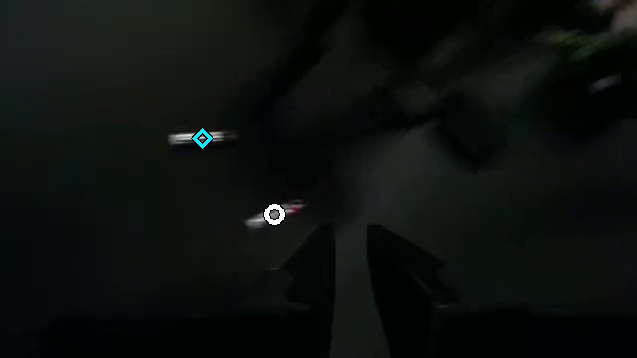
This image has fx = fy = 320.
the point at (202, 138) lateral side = left
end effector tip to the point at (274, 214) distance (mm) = 130
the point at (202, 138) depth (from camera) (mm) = 239
